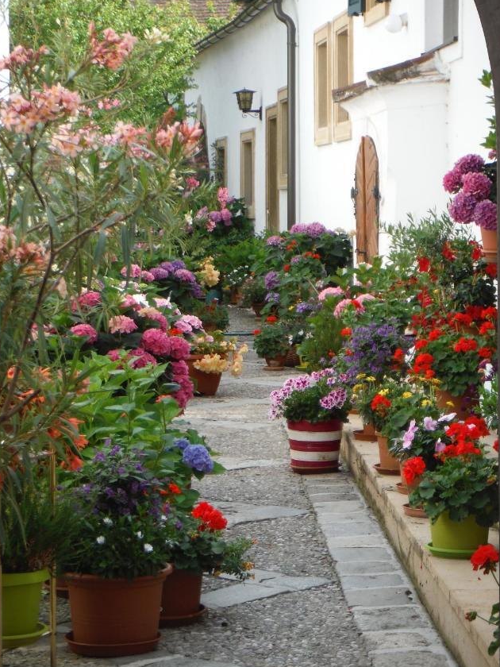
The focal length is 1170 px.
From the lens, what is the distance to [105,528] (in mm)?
4138

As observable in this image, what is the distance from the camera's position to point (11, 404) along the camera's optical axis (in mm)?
3667

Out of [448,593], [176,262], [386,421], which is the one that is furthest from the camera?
[176,262]

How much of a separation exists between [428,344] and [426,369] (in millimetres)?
168

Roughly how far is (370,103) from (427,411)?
5.84 m

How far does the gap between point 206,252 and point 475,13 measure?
11.1 m

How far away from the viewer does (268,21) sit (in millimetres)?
18545

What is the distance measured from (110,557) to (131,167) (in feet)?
4.93

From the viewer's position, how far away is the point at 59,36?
3.64 m

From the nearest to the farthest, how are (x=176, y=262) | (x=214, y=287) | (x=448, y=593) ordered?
1. (x=448, y=593)
2. (x=176, y=262)
3. (x=214, y=287)

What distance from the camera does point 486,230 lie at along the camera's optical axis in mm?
5852

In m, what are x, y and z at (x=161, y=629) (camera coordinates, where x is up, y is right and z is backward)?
(-1.14, -0.34, -4.53)

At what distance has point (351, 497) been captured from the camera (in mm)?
6821

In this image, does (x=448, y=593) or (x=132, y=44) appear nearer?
(x=132, y=44)

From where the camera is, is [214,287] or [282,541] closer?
[282,541]

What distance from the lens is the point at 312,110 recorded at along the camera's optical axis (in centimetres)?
1582

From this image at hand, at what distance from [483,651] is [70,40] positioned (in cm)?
229

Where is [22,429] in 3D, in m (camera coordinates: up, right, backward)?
(-0.29, -0.68, -3.51)

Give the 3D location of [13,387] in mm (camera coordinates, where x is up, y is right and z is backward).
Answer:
(-160, -708, -3502)

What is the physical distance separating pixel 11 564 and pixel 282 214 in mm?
14563

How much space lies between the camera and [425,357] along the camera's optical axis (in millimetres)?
6195

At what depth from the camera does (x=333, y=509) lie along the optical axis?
6.50 meters

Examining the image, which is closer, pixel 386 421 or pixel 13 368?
pixel 13 368
